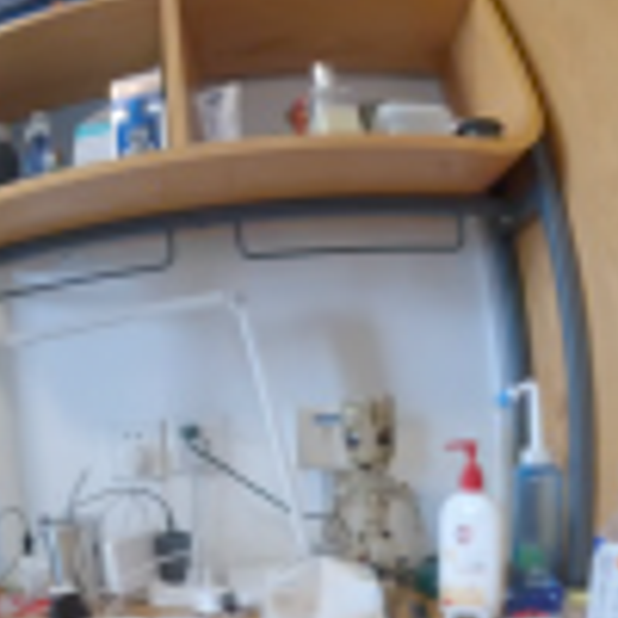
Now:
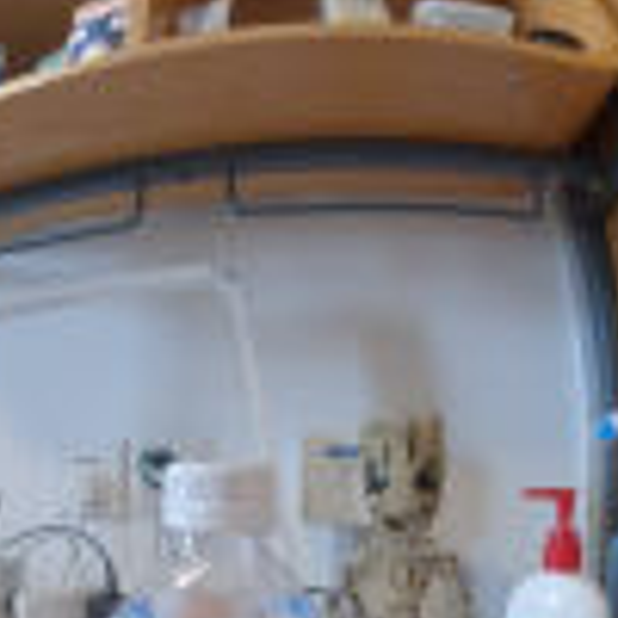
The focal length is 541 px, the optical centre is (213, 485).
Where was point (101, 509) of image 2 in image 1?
[148, 472]
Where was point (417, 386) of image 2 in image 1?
[372, 367]
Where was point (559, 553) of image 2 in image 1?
[469, 479]
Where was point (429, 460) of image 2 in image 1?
[386, 425]
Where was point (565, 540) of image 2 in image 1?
[472, 471]
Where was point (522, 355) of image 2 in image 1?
[448, 340]
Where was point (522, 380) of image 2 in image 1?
[449, 358]
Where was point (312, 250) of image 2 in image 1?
[291, 270]
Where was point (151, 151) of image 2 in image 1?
[176, 207]
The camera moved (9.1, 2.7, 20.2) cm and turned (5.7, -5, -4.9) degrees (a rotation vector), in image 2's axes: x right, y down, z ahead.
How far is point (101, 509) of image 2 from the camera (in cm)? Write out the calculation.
In image 1: (148, 472)
Lens distortion: small
With the camera's turn undone = (148, 472) rotated by (-5.7, 5, 4.9) degrees = (194, 522)
Disparity in x = 194 − 101 = 93 px
Pixels from centre = 194 − 213 = -19 px
Depth = (focal length × move right − pixels from centre × move ahead) / disparity = (541 × 9.1 − (-19) × 20.2) / 93 = (4923.1 − (-383.8)) / 93 = 5306.9 / 93 = 57.1 cm
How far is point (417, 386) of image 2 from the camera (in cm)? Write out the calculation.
In image 1: (372, 367)
Lens distortion: too large to triangulate
Estimated depth ≈ 49.4 cm
